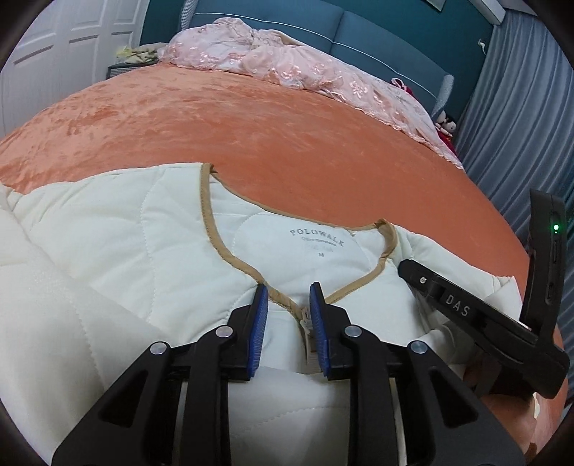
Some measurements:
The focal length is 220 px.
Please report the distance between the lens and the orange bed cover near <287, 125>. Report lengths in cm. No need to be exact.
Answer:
35cm
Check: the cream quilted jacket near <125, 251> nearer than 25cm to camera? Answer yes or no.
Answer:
yes
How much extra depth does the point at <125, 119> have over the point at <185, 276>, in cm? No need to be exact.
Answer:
12cm
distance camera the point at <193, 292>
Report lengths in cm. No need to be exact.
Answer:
10cm
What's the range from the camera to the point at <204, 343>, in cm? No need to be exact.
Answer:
7cm
